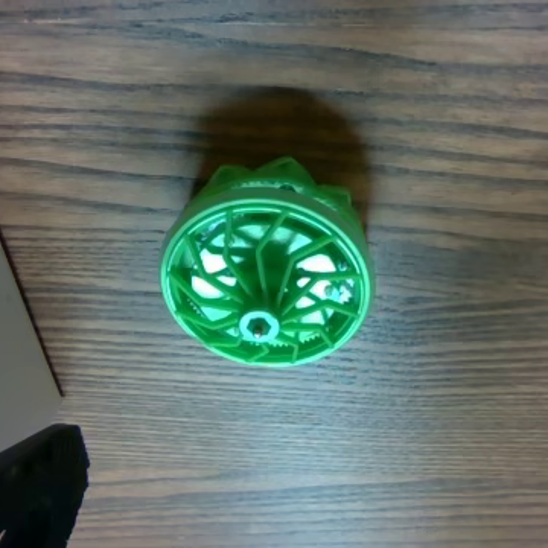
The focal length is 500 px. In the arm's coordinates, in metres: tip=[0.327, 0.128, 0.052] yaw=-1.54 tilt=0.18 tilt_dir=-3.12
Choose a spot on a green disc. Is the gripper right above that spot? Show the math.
Green disc: pixel (267, 273)
Going straight down, the gripper lands at: (312, 337)
Gap right in the image ≈ -0.010 m
Gap up in the image ≈ 0.019 m
Image right, in the arm's axes = (cos(yaw), sin(yaw)) = (cos(-1.54), sin(-1.54)) = (0.031, -1.000)
Image up, in the arm's axes = (-sin(yaw), cos(yaw)) = (1.000, 0.031)
Move = gap right * image right + gap up * image up = -0.010 * (0.031, -1.000) + 0.019 * (1.000, 0.031) = (0.019, 0.011) m
Goal = tip + move = (0.327, 0.128) + (0.019, 0.011) = (0.346, 0.139) m
Distance to move = sqrt(0.019^2 + 0.011^2) = 0.022 m
Lined up (within 0.02 m)? 0.022 >= 0.02, so no
